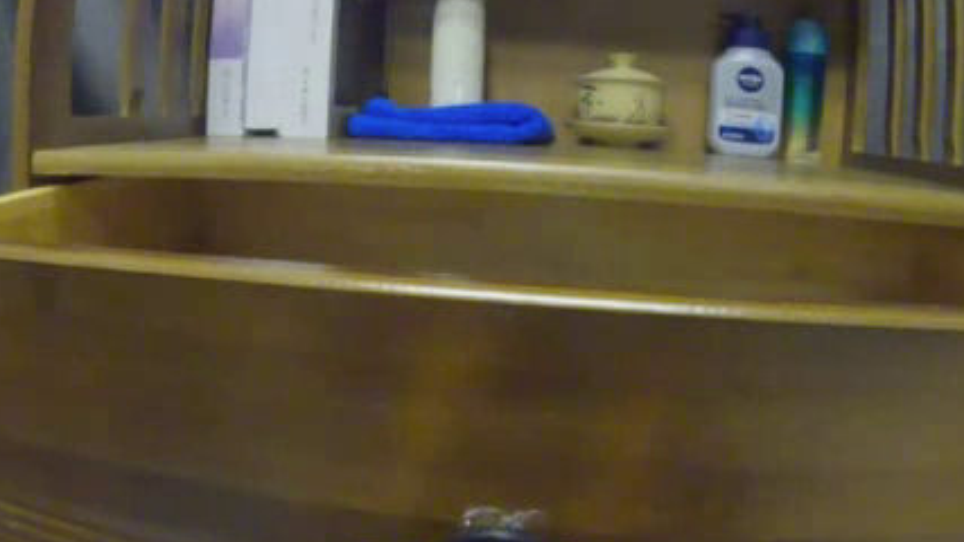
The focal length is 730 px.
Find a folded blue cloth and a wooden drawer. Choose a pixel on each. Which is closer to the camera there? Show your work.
Folded blue cloth: pixel (450, 120), depth: about 49.6 cm
Wooden drawer: pixel (563, 423), depth: about 13.3 cm
Depths: 13.3 < 49.6
Closer: wooden drawer
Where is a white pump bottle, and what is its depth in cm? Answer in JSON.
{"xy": [457, 32], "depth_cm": 57.3}
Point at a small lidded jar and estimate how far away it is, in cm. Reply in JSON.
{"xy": [617, 100], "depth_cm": 54.3}
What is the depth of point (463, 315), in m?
0.130
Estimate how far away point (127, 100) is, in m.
0.411
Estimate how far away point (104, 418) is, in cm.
14.1
